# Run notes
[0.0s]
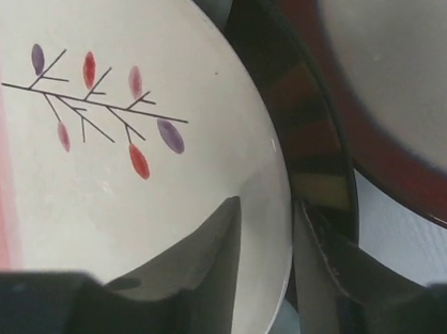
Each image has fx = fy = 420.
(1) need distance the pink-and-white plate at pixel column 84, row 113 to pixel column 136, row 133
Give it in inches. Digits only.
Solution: 1.1
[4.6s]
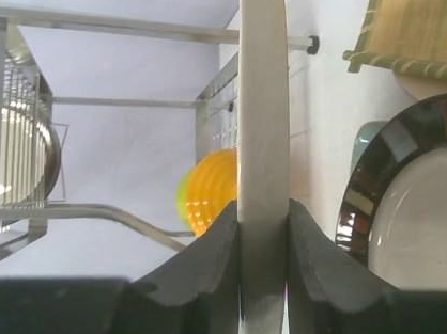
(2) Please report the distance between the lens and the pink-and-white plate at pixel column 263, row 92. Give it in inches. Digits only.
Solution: 4.7
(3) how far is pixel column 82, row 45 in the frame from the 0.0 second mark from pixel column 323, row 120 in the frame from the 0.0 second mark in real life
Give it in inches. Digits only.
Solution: 4.1
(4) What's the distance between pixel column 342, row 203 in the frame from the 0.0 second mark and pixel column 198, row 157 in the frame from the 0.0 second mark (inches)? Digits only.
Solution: 2.3
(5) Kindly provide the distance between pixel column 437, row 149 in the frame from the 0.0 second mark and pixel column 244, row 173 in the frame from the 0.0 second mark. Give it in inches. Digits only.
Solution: 2.9
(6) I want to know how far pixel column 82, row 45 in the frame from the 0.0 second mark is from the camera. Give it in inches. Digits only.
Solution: 6.9
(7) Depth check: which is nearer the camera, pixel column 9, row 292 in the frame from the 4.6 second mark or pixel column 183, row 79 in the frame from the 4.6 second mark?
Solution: pixel column 9, row 292 in the frame from the 4.6 second mark
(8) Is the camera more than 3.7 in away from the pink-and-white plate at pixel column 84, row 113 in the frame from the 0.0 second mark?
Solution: yes
